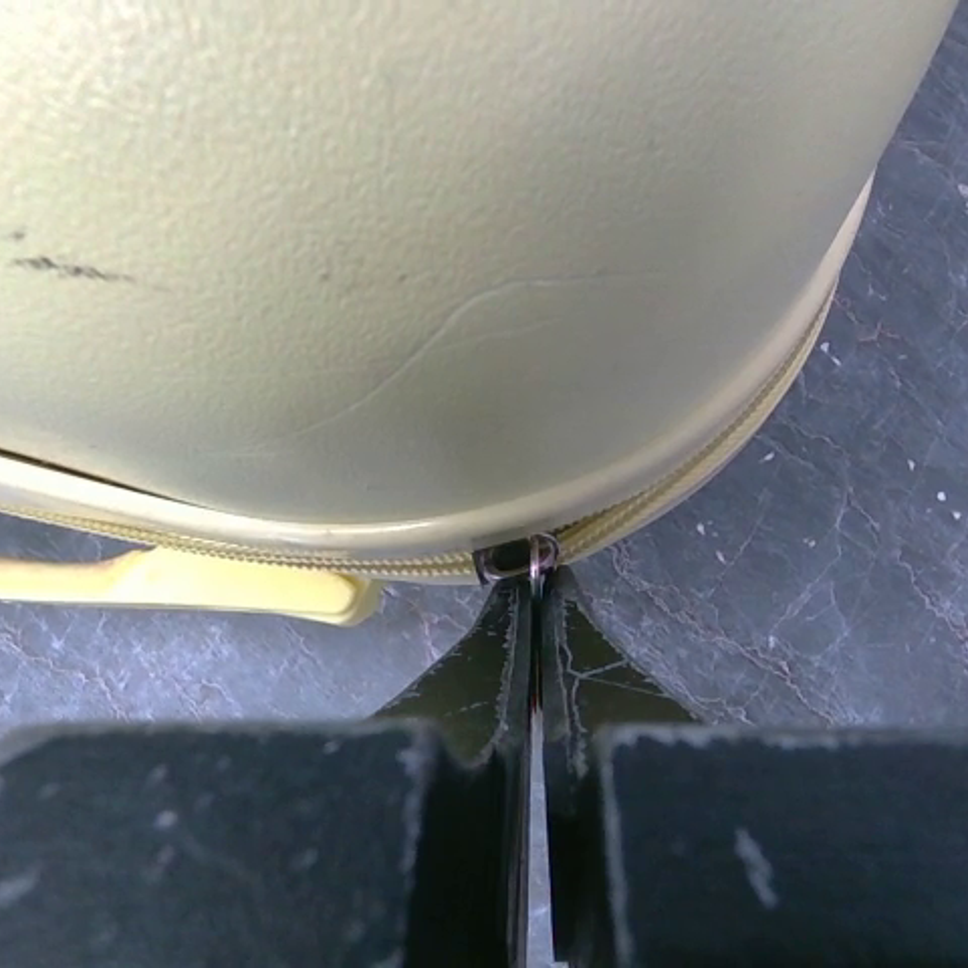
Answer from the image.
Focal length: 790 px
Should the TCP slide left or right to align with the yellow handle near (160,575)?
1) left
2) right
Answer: 1)
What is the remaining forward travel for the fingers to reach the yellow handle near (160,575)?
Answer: 0.8 centimeters
